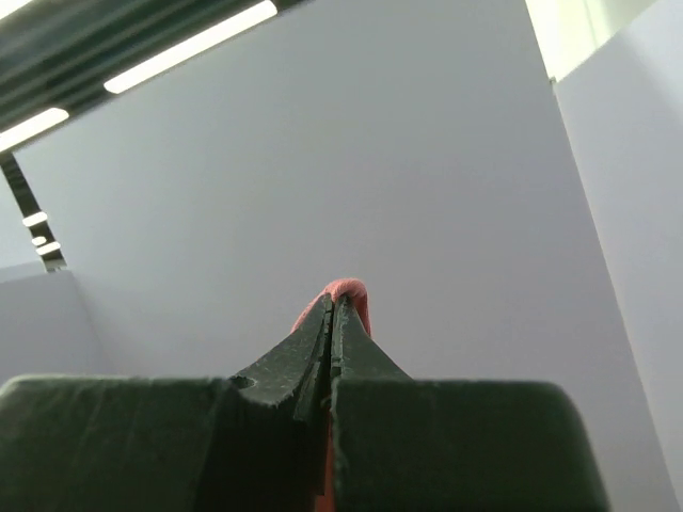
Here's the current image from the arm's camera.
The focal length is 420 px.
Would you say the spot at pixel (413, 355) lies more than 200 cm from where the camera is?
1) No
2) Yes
1) No
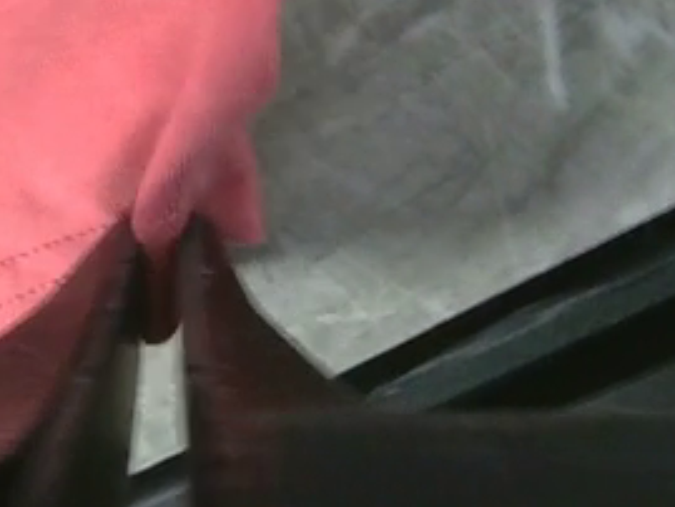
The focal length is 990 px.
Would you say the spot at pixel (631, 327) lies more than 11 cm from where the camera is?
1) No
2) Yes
2) Yes
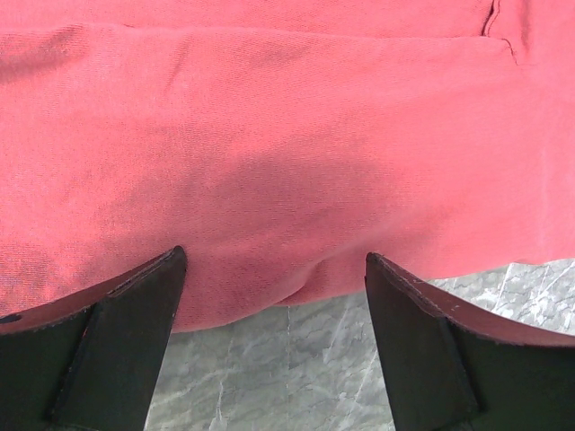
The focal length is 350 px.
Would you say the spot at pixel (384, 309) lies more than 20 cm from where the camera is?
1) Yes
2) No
2) No
